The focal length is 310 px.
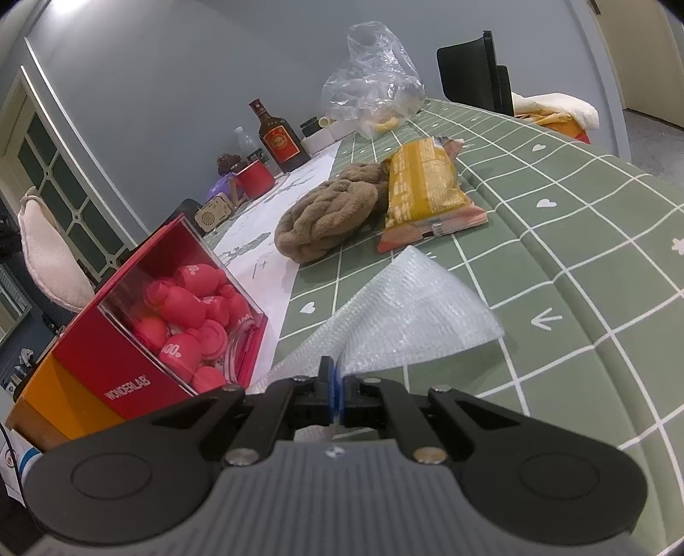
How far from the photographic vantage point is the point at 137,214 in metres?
1.21

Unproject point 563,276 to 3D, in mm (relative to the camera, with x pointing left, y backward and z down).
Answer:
(-115, -133, -6)

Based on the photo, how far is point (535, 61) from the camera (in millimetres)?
758

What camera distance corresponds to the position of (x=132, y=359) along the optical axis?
0.16 meters

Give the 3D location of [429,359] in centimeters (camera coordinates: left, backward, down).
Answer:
(-3.6, -12.1, 2.8)

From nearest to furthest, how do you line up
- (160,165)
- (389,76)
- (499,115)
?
(499,115) < (389,76) < (160,165)

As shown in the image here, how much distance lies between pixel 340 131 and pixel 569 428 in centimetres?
99.1

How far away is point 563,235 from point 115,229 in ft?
5.24

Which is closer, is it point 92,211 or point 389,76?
point 389,76

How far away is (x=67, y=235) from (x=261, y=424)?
2158 millimetres

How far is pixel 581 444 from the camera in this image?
0.05 m

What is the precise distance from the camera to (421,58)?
824 mm

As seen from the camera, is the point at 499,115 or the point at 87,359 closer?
the point at 87,359

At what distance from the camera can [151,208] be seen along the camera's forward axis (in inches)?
46.74

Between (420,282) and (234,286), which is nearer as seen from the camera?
(420,282)

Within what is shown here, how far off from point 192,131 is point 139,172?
0.32 metres

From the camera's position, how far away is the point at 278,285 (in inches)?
12.37

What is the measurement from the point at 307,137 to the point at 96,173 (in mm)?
996

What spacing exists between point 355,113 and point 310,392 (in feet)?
2.19

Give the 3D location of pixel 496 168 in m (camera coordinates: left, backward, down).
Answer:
(-0.146, -0.253, -0.109)

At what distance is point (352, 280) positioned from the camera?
24.5cm

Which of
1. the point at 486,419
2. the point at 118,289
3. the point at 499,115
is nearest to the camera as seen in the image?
the point at 486,419

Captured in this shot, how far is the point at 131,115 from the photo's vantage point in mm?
942
